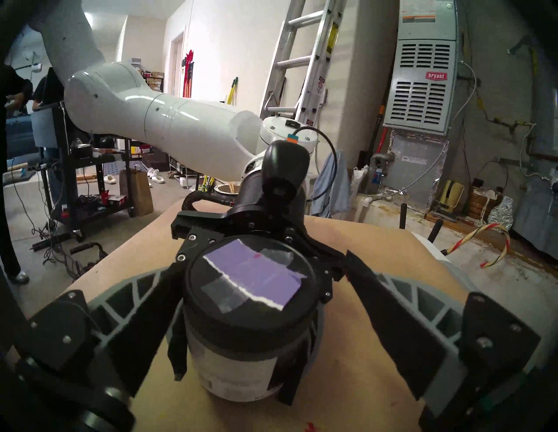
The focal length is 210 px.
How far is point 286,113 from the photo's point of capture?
168.9cm

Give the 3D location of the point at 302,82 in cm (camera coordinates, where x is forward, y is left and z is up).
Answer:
(150.7, -19.8, 95.9)

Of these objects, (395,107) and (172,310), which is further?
(395,107)

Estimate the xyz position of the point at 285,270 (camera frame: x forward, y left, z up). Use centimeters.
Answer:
(11.1, -0.5, -3.1)

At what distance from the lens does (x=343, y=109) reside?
1.341 metres

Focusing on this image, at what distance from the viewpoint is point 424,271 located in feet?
0.914

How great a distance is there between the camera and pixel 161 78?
3964mm

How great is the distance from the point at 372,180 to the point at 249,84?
1.575 meters

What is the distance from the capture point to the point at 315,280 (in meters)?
0.110

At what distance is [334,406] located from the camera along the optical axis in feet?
0.395

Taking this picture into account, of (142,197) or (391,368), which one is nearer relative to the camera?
(391,368)

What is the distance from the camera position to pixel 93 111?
260 mm

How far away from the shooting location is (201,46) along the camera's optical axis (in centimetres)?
267.2

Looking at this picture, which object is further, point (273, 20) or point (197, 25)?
point (197, 25)

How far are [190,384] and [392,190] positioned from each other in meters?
1.505

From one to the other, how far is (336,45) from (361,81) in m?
0.293

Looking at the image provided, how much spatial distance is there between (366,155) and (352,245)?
4.989ft

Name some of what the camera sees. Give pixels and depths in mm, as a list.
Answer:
- paint jar (241, 374): 91 mm
